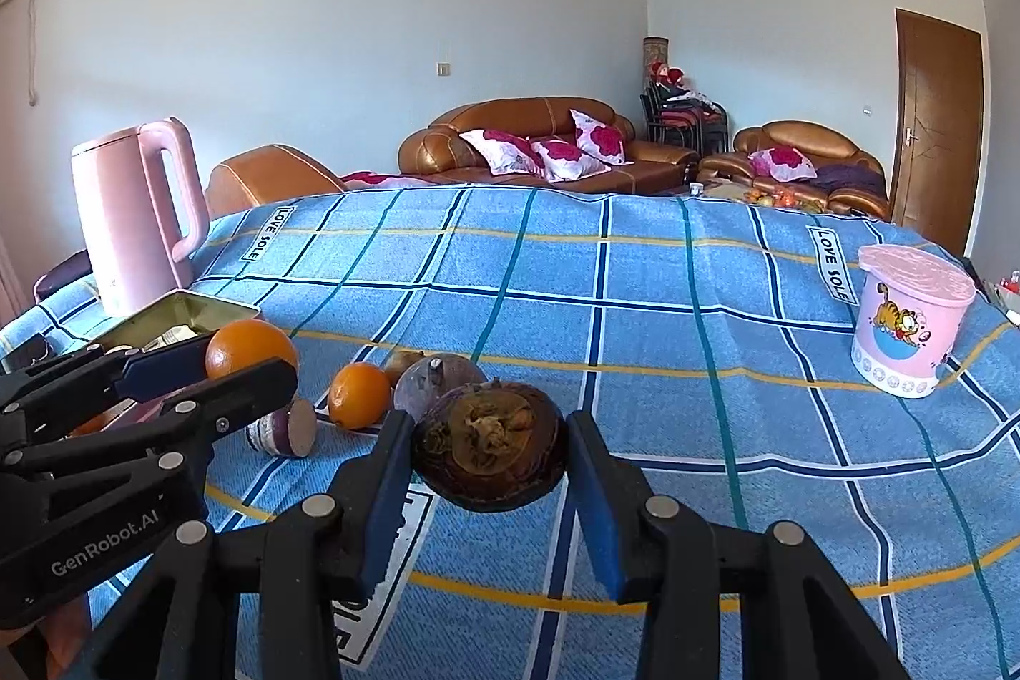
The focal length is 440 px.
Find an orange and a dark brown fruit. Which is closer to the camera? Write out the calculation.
Orange: at (359, 394), depth ≈ 22.9 cm
Dark brown fruit: at (490, 446), depth ≈ 10.5 cm
Comparison: 10.5 < 22.9
Answer: dark brown fruit
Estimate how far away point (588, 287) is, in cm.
35.0
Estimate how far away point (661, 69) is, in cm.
341.0
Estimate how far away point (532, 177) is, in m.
2.250
